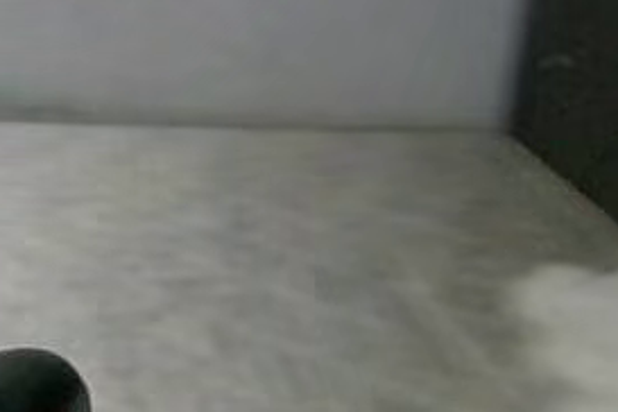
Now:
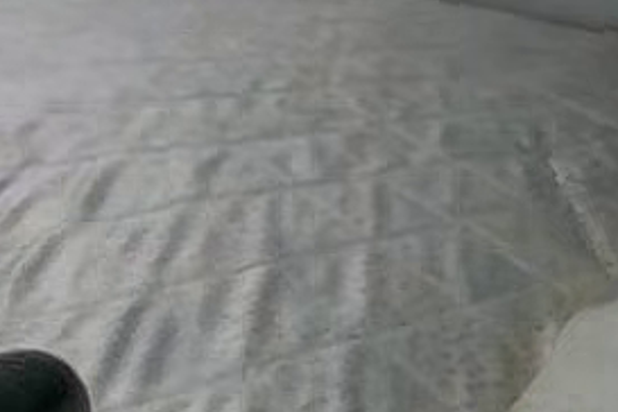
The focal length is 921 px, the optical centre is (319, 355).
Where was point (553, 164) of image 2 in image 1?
[411, 285]
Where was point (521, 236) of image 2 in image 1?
[407, 369]
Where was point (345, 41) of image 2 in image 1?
[182, 195]
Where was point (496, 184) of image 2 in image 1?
[368, 320]
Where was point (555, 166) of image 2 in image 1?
[410, 287]
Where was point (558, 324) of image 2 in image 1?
out of view
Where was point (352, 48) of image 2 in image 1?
[191, 202]
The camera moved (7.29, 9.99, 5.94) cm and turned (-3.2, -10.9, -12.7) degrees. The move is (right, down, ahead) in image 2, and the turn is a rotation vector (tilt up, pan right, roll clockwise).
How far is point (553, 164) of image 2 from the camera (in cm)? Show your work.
Same point in image 1: (411, 285)
Lens distortion: small
Without the rotation = (411, 285) rotated by (3.2, 10.9, 12.7) degrees = (613, 272)
Parallax in y = 272 - 164 = 108 px
Pixels from centre = 272 - 355 = -83 px
Depth = (focal length * move down - pixels from centre * move ahead) / parallax = (921 * 9.99 - (-83) * 5.94) / 108 = (9200.79 - (-493.02)) / 108 = 9693.81 / 108 = 89.8 cm
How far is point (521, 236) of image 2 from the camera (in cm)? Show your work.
Same point in image 1: (407, 369)
Lens distortion: small
Without the rotation = (407, 369) rotated by (3.2, 10.9, 12.7) degrees = (588, 357)
Parallax in y = 357 - 236 = 121 px
Pixels from centre = 357 - 355 = 2 px
Depth = (focal length * move down - pixels from centre * move ahead) / parallax = (921 * 9.99 - 2 * 5.94) / 121 = (9200.79 - 11.88) / 121 = 9188.91 / 121 = 75.9 cm
